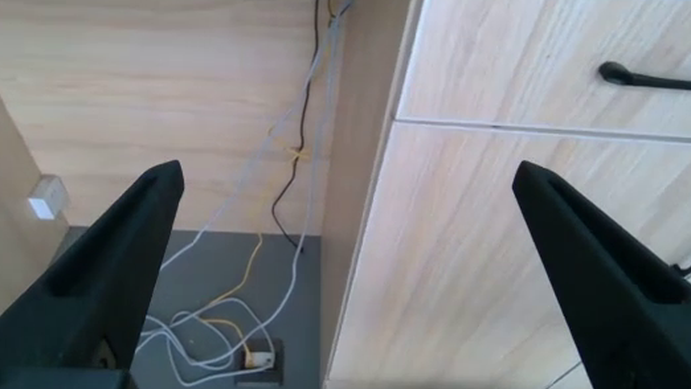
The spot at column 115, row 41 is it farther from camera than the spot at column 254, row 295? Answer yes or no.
No.
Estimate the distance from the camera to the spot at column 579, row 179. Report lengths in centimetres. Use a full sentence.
The estimated depth of the spot at column 579, row 179 from the camera is 46.3 centimetres.
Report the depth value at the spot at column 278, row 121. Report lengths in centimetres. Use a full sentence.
The distance from the camera to the spot at column 278, row 121 comes out to 99.3 centimetres.
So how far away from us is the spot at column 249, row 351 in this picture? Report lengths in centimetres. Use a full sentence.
The spot at column 249, row 351 lies at roughly 105.0 centimetres from the camera.
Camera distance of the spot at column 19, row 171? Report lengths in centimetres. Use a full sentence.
The camera sees the spot at column 19, row 171 at a depth of 99.6 centimetres.
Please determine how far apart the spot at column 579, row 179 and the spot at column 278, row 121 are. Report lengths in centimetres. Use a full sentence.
The spot at column 278, row 121 lies at a distance from the spot at column 579, row 179 of about 66.9 centimetres.
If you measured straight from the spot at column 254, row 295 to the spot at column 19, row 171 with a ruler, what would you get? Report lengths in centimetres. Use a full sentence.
The spot at column 19, row 171 lies at a distance from the spot at column 254, row 295 of about 62.1 centimetres.
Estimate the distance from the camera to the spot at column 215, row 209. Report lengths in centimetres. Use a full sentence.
The distance from the camera to the spot at column 215, row 209 is 119.7 centimetres.
